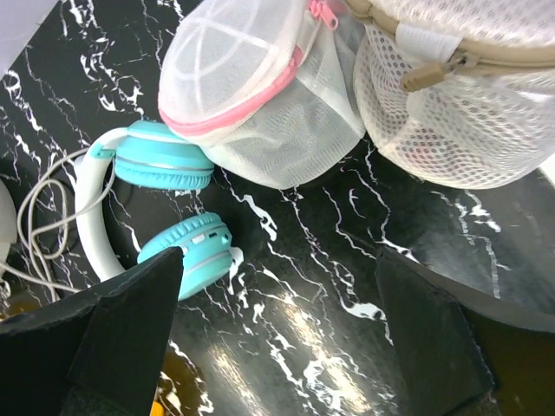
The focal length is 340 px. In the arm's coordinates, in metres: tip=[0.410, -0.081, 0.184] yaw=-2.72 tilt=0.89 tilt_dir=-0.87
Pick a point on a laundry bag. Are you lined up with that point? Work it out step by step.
Laundry bag: at (257, 91)
Spot straight below the gripper: (338, 227)
Error right in the picture: about -0.039 m
Error up in the picture: about 0.097 m
Picture right, in the arm's axes = (cos(yaw), sin(yaw)) = (cos(-2.72), sin(-2.72)) = (-0.912, -0.409)
Picture up, in the arm's axes = (-sin(yaw), cos(yaw)) = (0.409, -0.912)
Move = error right * picture right + error up * picture up = -0.039 * (-0.912, -0.409) + 0.097 * (0.409, -0.912) = (0.075, -0.073) m
Target = tip + move = (0.410, -0.081) + (0.075, -0.073) = (0.485, -0.154) m
Length of the move = sqrt(0.075^2 + (-0.073)^2) = 0.105 m
Lined up (within 0.02 m)? 0.105 >= 0.02, so no
